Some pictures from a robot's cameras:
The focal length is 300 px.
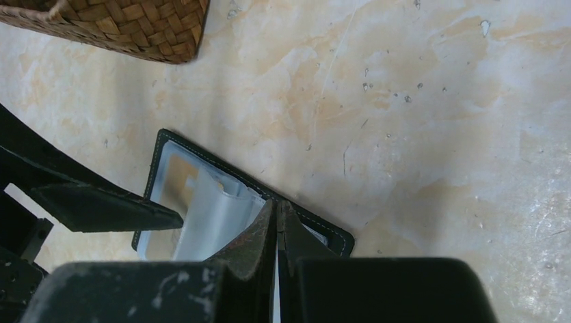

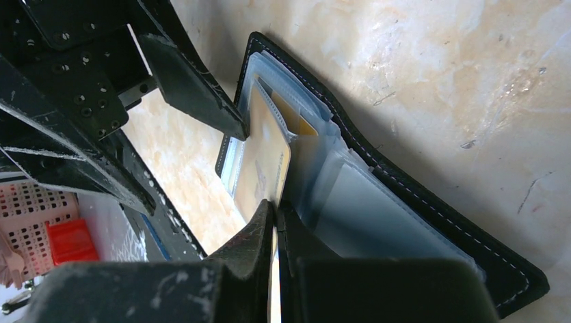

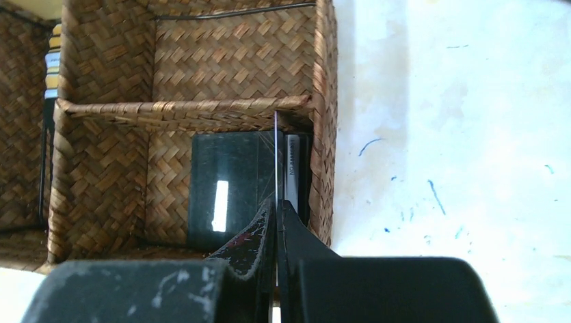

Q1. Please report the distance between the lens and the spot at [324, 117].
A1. 14.4 cm

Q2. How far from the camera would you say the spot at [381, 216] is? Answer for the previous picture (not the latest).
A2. 10.7 cm

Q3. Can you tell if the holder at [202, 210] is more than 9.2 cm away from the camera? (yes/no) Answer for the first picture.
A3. yes

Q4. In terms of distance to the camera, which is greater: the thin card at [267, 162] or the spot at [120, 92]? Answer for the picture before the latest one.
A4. the spot at [120, 92]

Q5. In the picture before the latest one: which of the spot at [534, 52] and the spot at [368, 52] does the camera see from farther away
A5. the spot at [368, 52]

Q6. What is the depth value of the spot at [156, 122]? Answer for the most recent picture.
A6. 20.3 cm

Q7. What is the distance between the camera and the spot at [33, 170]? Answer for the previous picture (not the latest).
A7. 14.8 cm

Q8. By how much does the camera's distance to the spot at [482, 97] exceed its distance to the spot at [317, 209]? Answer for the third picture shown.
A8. 4.7 cm

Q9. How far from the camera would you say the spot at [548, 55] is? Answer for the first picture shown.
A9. 10.9 cm

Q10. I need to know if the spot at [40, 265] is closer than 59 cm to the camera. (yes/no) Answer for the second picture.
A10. no

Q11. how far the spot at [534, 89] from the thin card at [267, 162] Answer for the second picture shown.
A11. 10.1 cm

